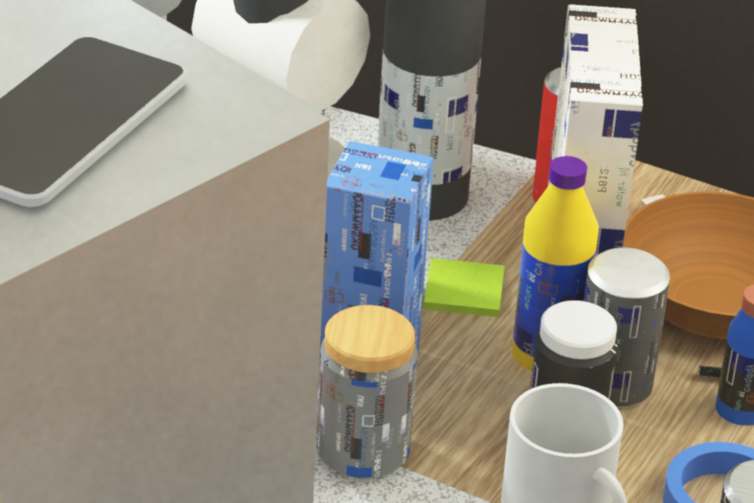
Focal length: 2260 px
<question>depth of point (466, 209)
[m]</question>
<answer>2.10 metres.</answer>
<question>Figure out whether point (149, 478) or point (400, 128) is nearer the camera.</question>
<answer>Point (149, 478).</answer>
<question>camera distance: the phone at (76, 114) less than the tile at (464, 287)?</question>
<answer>Yep.</answer>
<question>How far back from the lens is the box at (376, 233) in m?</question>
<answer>1.78 metres.</answer>
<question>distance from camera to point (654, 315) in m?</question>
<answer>1.82 metres.</answer>
